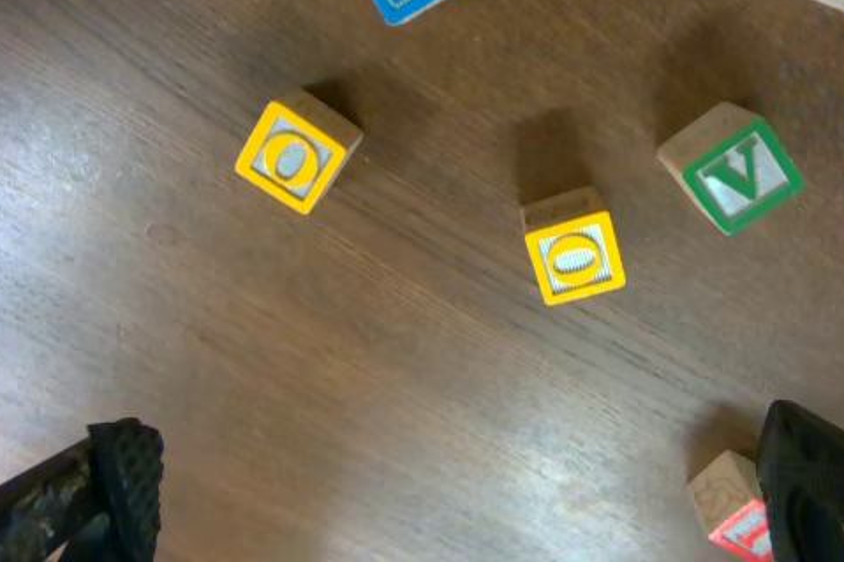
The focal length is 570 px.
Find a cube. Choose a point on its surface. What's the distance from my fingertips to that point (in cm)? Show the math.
Where the fingertips would meet: pixel (434, 448), depth ≈ 9.5 cm
Cube: pixel (568, 221), depth ≈ 20.0 cm
Ahead = object depth - fingertip depth = 20.0 - 9.5 = 10.5 cm
Right of the fingertips ≈ 4.5 cm
Down from the fingertips ≈ -4.2 cm
Total distance = sqrt(ahead^2 + right^2 + down^2) = sqrt(10.5^2 + 4.5^2 + (-4.2)^2) = 12.2 cm
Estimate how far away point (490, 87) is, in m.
0.212
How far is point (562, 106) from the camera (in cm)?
21.2
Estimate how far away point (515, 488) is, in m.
0.288
